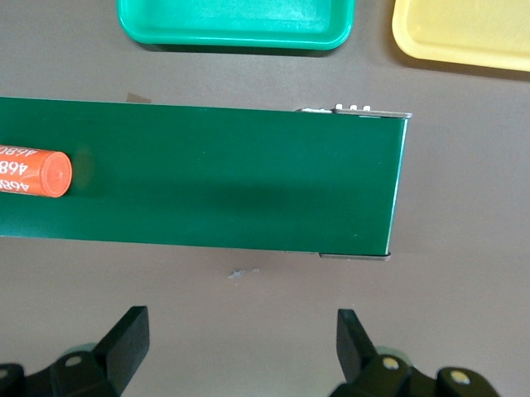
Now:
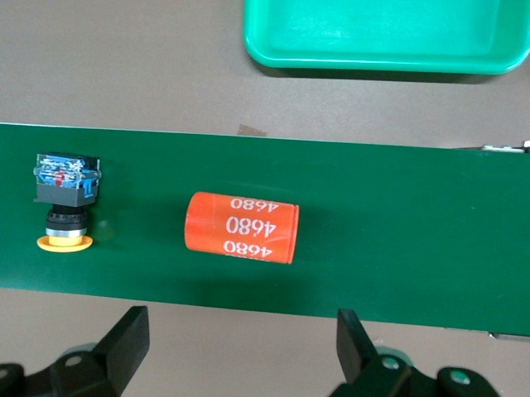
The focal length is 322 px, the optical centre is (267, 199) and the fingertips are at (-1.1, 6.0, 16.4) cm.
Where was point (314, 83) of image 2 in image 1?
[187, 56]
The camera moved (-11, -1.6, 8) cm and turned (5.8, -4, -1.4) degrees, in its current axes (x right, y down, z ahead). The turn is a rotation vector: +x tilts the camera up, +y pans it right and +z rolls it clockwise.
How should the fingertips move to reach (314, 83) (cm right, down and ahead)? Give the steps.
Match in image 1: (187, 56)
Lens distortion: small
With the camera's turn undone = (187, 56) rotated by (-5.8, 4, 1.4) degrees = (216, 94)
Shift in x = 216 - 314 = -98 px
Pixels from centre = 216 - 267 = -51 px
Depth = (focal length · move right - pixels from centre · move ahead) / shift = (322 · (-11) - (-51) · 8) / (-98) = (-3542 - (-408)) / (-98) = -3134 / (-98) = 32.0 cm
Right of the camera ≈ 4.7 cm
Down from the camera ≈ -11.7 cm
From the fingertips = (right, down, depth) - fingertips = (4.7, -11.7, 32.0) - (-1.1, 6.0, 16.4) = (5.8, -17.7, 15.6) cm
Would the fingertips close on that exact spot? no
